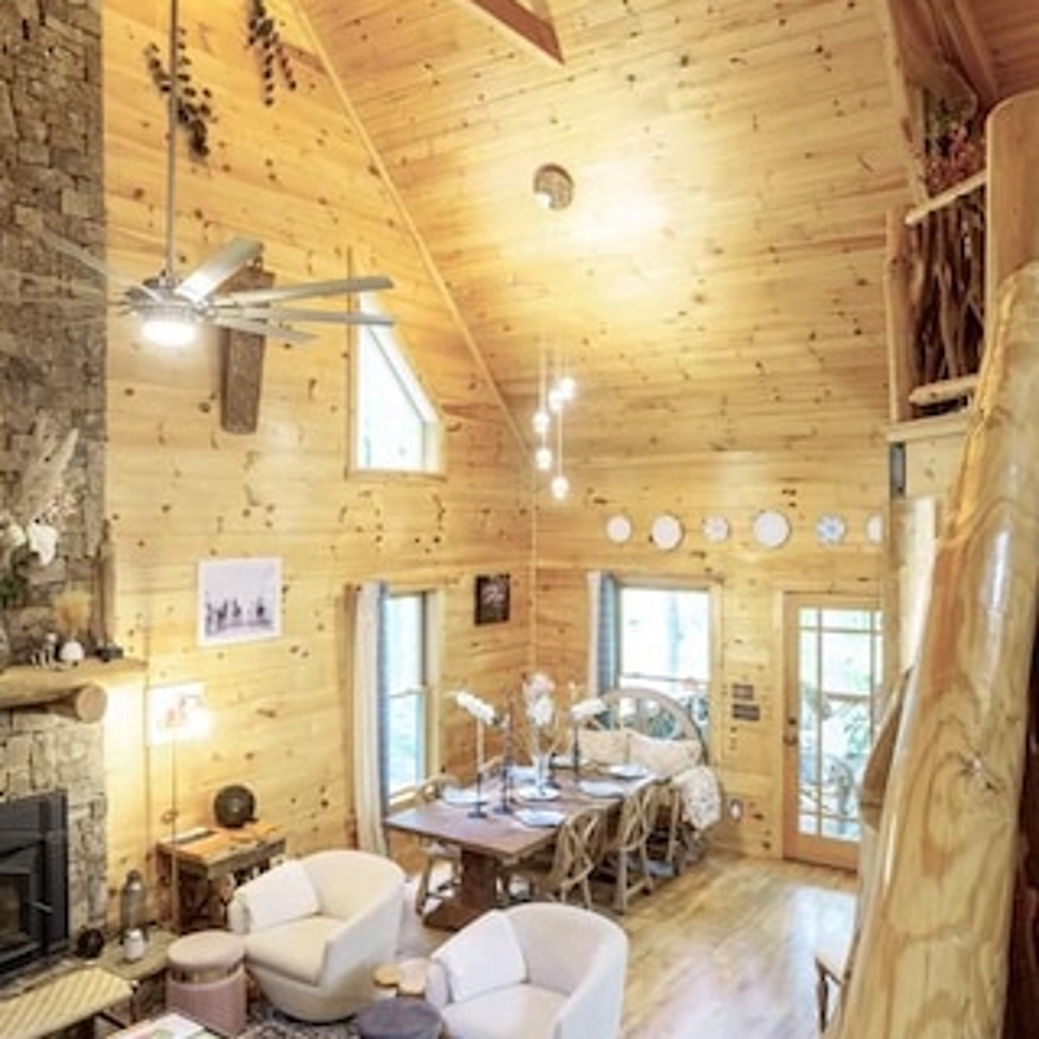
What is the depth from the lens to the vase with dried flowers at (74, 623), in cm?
510.2
